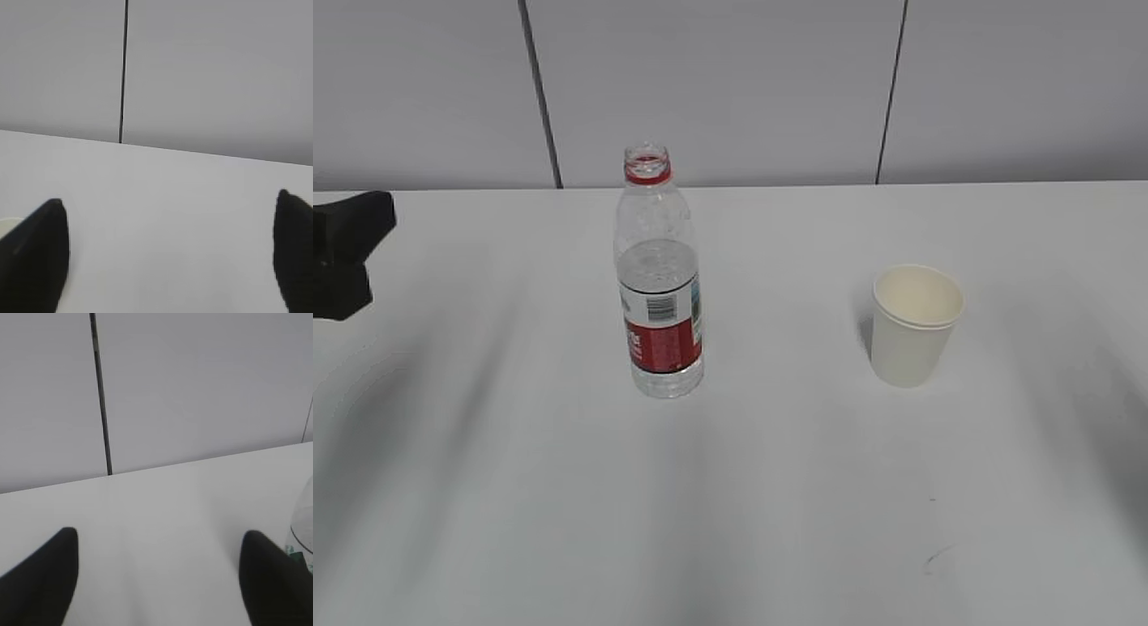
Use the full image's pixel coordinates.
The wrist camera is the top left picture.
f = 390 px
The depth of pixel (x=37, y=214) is 10.7 cm.
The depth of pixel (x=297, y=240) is 10.1 cm.
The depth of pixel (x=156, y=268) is 42.6 cm.
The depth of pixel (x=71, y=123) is 64.6 cm.
